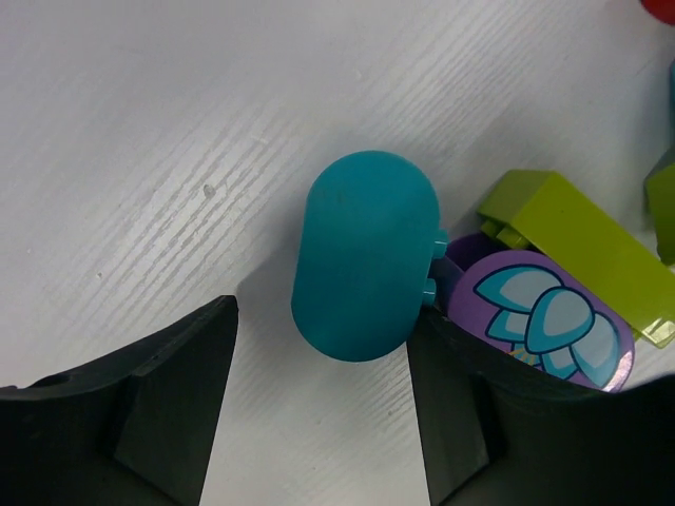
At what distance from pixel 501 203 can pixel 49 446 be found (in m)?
0.125

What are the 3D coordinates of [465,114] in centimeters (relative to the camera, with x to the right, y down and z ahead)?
(4.4, -4.9, 13.7)

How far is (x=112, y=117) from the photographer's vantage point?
0.138m

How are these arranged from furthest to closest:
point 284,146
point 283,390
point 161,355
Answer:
point 283,390 > point 284,146 > point 161,355

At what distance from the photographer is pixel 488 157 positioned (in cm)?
14.0

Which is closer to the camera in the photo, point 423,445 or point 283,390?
point 423,445

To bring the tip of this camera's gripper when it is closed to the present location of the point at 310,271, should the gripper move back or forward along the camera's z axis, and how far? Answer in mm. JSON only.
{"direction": "back", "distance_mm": 31}

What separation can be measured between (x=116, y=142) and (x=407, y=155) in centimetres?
10.0

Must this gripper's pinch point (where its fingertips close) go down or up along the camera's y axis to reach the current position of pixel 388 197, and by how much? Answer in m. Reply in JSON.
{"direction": "up", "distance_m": 0.034}

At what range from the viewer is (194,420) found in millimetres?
106

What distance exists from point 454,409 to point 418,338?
3.7 cm

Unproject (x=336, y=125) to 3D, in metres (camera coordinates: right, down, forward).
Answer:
(0.001, -0.045, 0.138)

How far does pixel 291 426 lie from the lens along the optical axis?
0.539 feet

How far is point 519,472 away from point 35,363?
0.573 feet

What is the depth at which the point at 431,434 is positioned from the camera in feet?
0.355

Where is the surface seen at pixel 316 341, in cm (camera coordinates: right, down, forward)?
(-0.5, 2.4, 12.3)

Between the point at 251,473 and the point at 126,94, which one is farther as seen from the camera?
the point at 251,473

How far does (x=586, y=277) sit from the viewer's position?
0.386 ft

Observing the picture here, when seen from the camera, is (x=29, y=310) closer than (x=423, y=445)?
No

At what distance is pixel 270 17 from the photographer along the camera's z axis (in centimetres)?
13.1

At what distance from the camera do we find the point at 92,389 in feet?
0.214

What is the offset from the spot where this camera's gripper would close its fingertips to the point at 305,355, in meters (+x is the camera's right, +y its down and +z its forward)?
(-0.005, 0.020, 0.008)

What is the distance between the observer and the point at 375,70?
134 millimetres

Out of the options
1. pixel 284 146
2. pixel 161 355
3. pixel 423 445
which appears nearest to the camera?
pixel 161 355

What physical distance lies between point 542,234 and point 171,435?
0.356 feet

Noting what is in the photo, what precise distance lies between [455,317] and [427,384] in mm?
21

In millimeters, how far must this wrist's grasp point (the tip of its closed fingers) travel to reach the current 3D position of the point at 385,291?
38
